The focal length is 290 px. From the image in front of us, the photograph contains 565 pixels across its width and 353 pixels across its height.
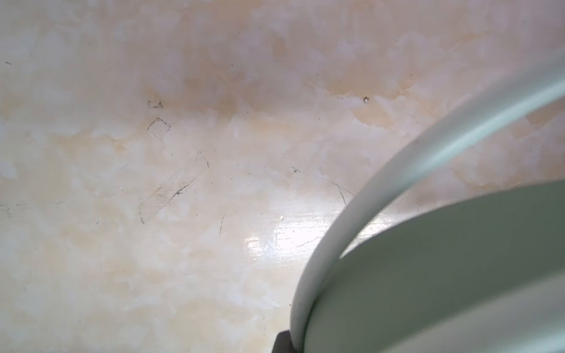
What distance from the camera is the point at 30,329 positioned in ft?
0.845

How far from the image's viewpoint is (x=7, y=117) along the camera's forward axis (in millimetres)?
214

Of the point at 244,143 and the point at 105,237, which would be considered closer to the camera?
the point at 244,143

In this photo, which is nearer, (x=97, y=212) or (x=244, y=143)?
(x=244, y=143)

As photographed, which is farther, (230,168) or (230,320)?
(230,320)

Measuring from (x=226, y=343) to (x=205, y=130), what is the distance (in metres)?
0.168

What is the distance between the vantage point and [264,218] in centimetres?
21.8

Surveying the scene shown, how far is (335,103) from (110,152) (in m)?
0.162

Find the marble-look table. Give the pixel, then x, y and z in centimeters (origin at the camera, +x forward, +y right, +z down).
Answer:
[82,162], at (21.8, -14.4, -0.9)

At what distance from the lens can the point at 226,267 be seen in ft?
0.756

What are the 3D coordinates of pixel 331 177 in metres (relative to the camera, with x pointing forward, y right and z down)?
(0.207, 0.036, 0.001)

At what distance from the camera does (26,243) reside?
0.778ft

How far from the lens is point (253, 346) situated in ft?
0.809

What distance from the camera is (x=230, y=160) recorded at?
20.9 centimetres

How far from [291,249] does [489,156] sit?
0.154 m

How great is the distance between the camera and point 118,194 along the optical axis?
22.2 cm

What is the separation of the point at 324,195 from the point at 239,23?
12.1cm

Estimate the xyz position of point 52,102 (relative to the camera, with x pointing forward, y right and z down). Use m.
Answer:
(0.209, -0.157, -0.047)
